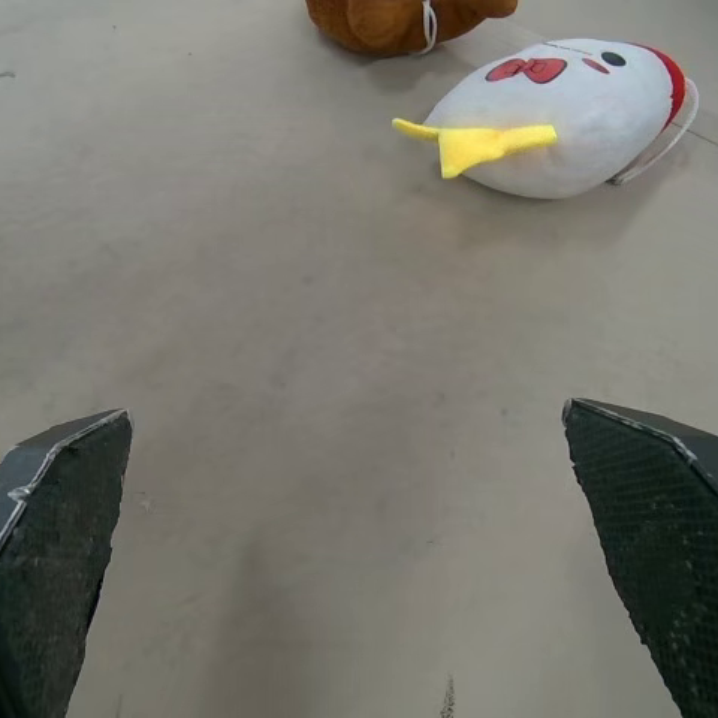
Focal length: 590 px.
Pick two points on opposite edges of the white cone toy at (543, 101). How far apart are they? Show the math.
Actual size ≈ 5.7 cm
Endpoints: (529, 46), (567, 196)
Apparent size = √((567 - 529)² + (196 - 46)²) = 155 px
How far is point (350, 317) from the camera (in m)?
0.186
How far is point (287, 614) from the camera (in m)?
0.130
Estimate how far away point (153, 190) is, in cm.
21.3
